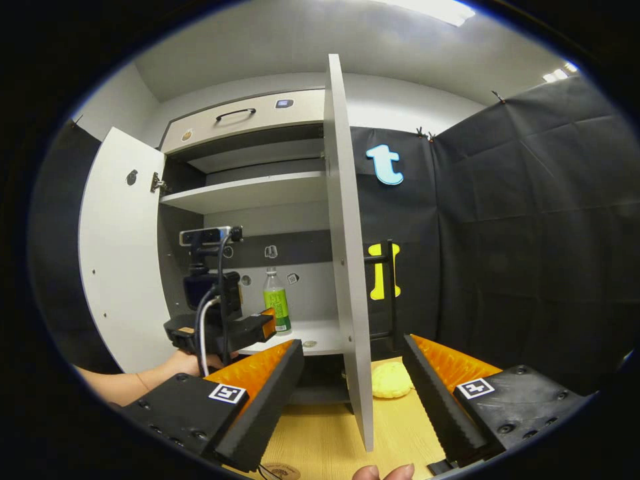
more remote of the bottle located at column 280, row 306 and the small round disc located at column 310, row 344 - The bottle.
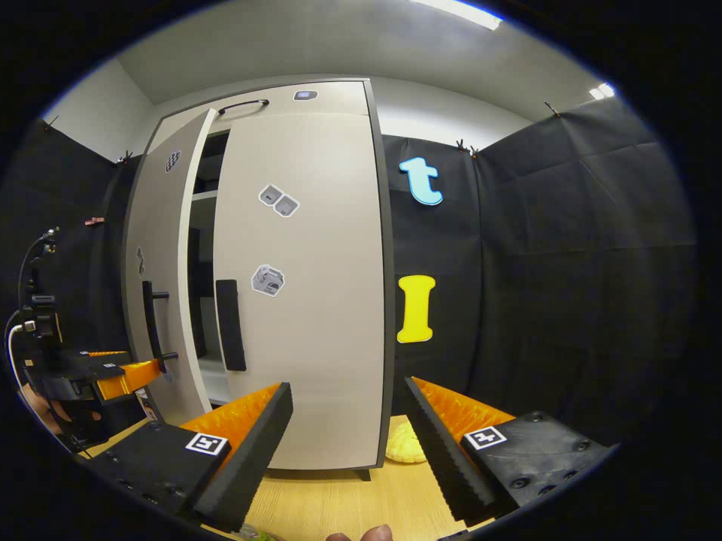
more remote of pixel column 526, row 182 and the cabinet located at column 301, row 98 - Pixel column 526, row 182.
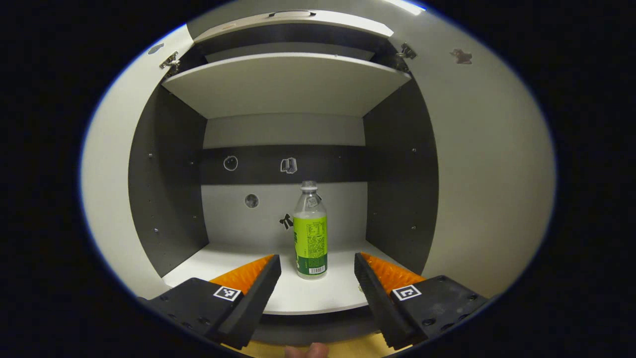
more remote of pixel column 426, row 94 and pixel column 329, row 154 - Pixel column 329, row 154.
